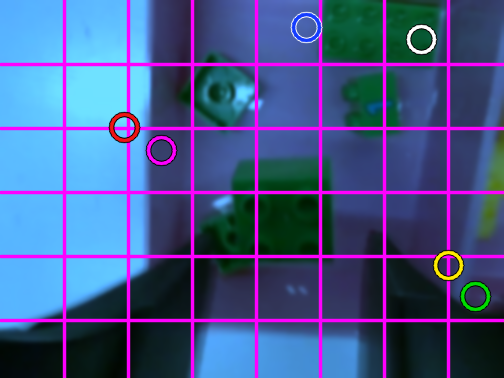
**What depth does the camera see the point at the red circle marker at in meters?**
0.260 meters

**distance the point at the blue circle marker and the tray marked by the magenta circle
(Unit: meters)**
0.107 meters

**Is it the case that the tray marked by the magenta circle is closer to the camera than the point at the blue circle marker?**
yep

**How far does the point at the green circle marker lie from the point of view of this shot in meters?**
0.237 meters

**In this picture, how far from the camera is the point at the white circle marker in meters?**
0.227 meters

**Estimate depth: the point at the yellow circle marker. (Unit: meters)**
0.205 meters

